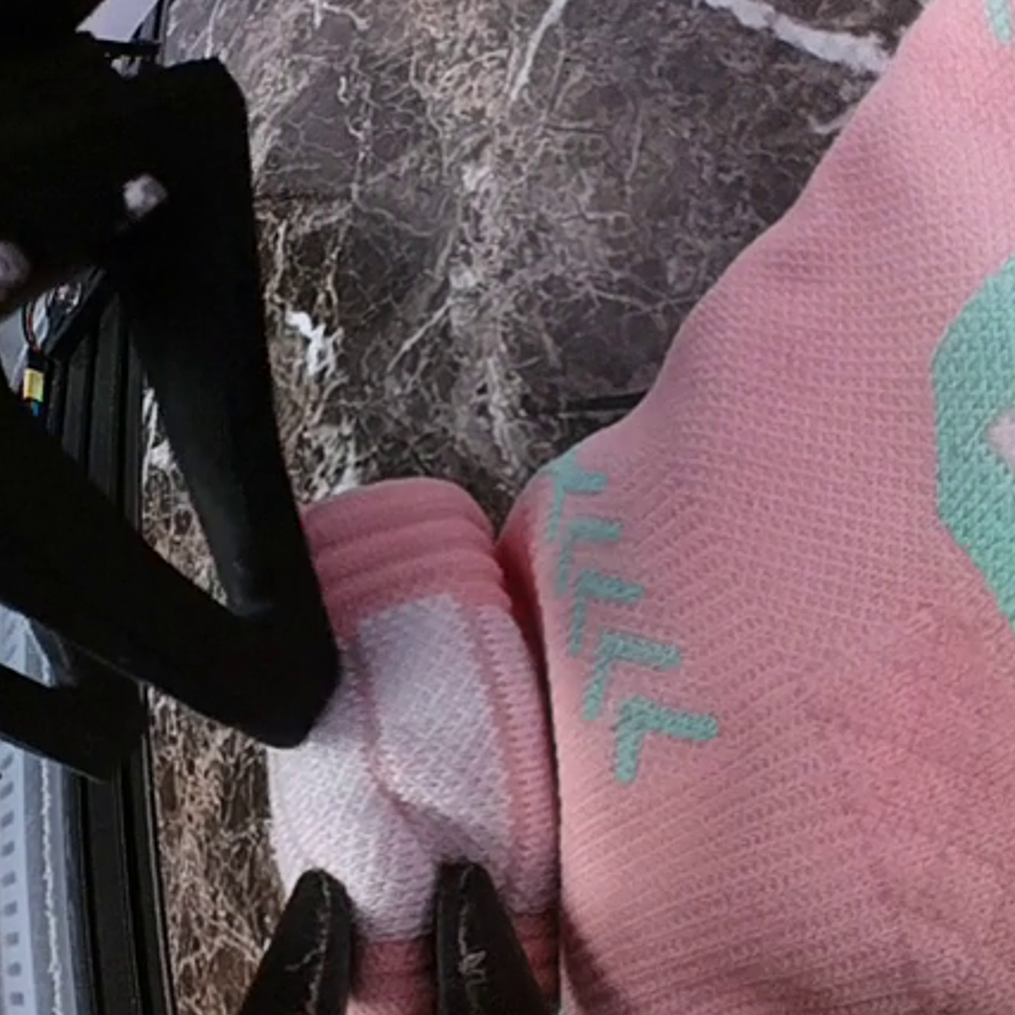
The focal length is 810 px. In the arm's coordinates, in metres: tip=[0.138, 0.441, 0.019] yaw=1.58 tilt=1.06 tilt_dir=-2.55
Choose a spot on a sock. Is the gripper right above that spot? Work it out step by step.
Sock: at (421, 771)
Where the gripper would land: (394, 906)
Offset right in the image ≈ 0.007 m
Offset up in the image ≈ 0.017 m
Image right, in the arm's axes = (cos(yaw), sin(yaw)) = (cos(1.58), sin(1.58)) = (-0.009, 1.000)
Image up, in the arm's axes = (-sin(yaw), cos(yaw)) = (-1.000, -0.009)
Move = offset right × image right + offset up × image up = 0.007 × (-0.009, 1.000) + 0.017 × (-1.000, -0.009) = (-0.017, 0.007) m
Goal = tip + move = (0.138, 0.441) + (-0.017, 0.007) = (0.121, 0.448) m
Length of the move = √((-0.017)² + 0.007²) = 0.018 m
Lined up (within 0.02 m)? 0.018 < 0.02, so yes
